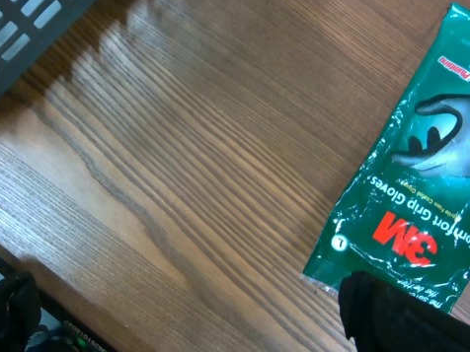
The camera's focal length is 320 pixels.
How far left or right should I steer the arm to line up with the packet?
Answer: right 20.5 centimeters
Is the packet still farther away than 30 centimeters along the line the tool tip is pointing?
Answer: no
